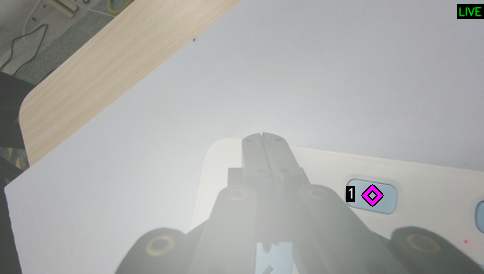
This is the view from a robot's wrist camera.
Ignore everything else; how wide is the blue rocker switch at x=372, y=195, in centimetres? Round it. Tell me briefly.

Probably around 1 centimeter.

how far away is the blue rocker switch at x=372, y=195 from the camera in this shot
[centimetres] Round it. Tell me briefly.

Close to 10 centimeters.

